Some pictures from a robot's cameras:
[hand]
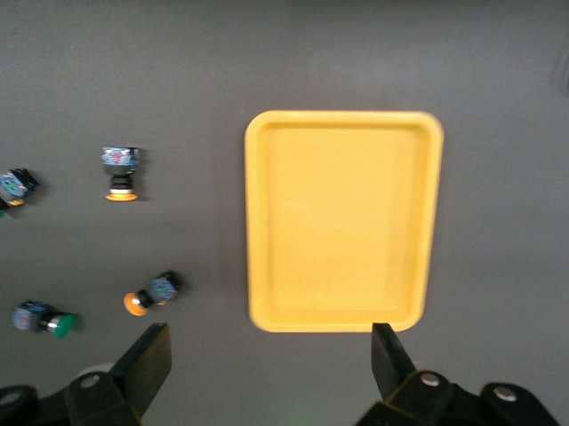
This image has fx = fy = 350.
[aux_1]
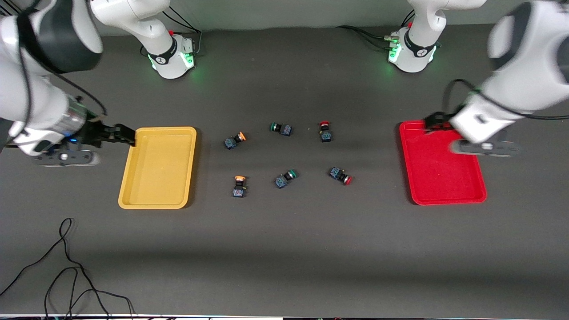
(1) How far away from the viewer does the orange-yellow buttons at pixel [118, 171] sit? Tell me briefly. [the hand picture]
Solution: The camera sees the orange-yellow buttons at pixel [118, 171] at a depth of 0.477 m.
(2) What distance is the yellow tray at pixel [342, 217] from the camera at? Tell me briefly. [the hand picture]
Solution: Looking through the camera, the yellow tray at pixel [342, 217] is about 0.522 m away.
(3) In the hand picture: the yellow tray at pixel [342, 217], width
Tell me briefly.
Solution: The yellow tray at pixel [342, 217] is roughly 0.271 m across.
